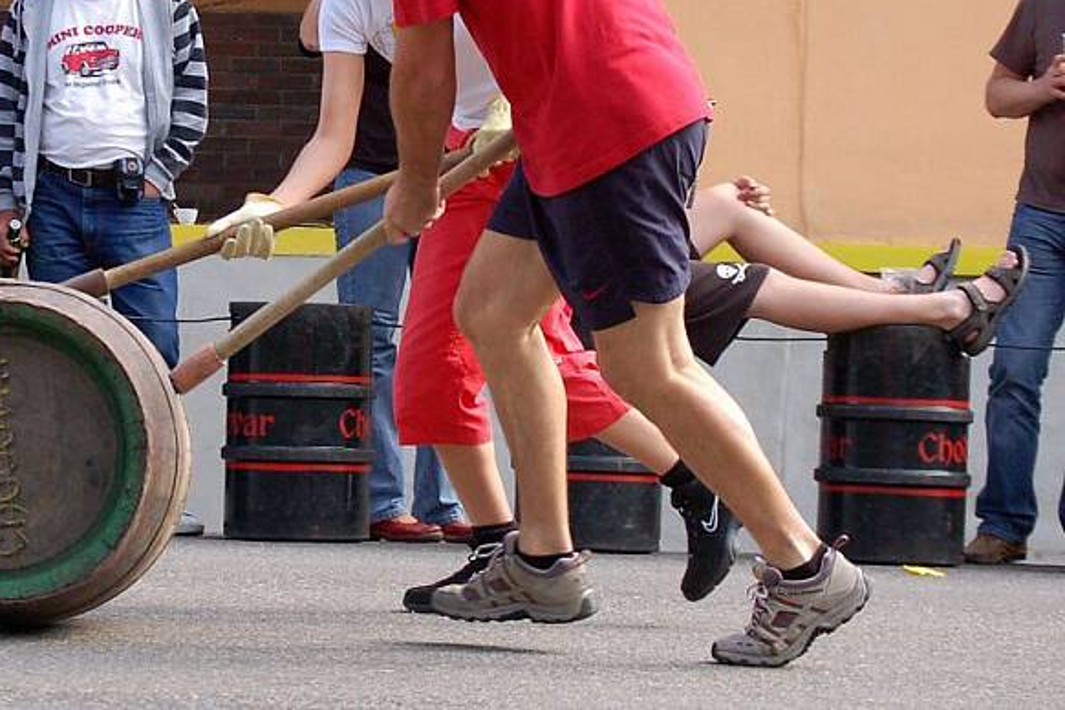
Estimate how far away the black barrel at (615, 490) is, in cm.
1209.2
